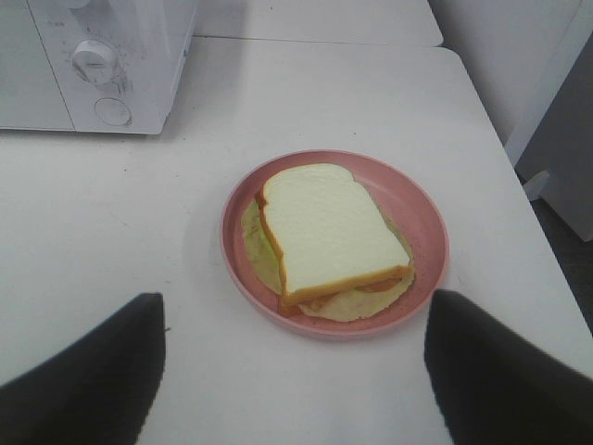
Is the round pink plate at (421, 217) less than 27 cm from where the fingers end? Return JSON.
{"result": false}
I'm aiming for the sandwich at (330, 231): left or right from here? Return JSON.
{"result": "right"}
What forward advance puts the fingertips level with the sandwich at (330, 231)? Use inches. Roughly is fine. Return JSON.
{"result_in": 10}
